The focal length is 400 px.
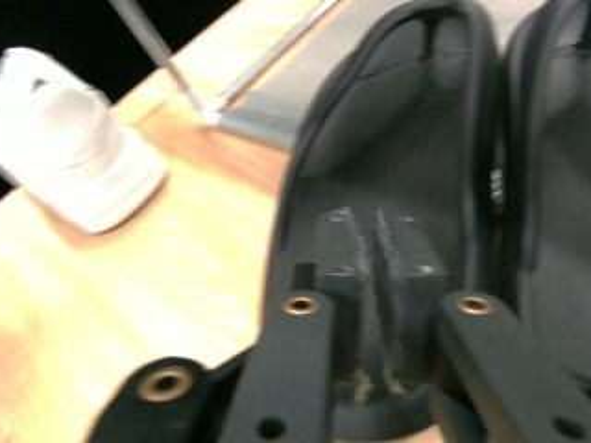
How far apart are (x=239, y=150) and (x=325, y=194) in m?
0.117

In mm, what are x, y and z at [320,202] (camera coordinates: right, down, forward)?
(14, -11, 221)

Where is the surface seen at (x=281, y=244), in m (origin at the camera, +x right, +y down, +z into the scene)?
(-0.007, 0.012, 0.213)

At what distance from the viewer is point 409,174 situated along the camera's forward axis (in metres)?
0.209

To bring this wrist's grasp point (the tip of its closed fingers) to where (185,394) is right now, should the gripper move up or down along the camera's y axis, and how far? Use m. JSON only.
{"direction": "down", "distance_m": 0.018}

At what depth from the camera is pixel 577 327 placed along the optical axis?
14.2 centimetres

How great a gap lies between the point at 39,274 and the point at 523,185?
33.2 cm

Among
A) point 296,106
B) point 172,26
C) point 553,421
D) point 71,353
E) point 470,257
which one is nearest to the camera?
point 553,421

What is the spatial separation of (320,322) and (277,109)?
0.890 feet

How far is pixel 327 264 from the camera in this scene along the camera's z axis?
80 mm

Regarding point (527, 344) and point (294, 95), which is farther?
point (294, 95)

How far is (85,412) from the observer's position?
0.223 metres

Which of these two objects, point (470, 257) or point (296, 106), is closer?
point (470, 257)

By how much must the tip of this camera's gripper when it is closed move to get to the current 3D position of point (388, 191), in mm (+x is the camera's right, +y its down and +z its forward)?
(30, -22, 97)

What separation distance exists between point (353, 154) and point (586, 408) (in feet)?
0.634

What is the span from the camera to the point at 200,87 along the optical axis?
1.325 ft

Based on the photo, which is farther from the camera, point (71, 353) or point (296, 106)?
point (296, 106)

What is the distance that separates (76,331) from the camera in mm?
264

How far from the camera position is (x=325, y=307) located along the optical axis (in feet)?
0.229

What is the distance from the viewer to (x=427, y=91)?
9.14 inches

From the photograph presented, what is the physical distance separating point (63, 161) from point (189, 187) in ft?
0.264

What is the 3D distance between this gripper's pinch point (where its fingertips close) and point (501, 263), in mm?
75

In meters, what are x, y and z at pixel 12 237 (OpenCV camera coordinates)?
(-0.244, 0.014, 0.370)

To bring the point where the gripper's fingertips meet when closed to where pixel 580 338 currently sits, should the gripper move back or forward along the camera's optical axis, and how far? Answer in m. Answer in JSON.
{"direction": "forward", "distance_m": 0.027}

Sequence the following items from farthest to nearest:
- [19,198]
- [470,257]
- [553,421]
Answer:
[19,198]
[470,257]
[553,421]

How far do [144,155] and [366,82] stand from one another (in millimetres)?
173

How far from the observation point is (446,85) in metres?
0.229
